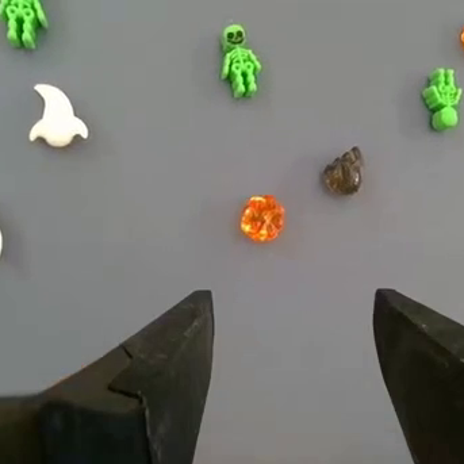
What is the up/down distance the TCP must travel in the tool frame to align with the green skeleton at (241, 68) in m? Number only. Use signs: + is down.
-0.06

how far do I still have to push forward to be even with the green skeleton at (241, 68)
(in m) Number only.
0.14

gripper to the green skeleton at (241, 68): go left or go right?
left

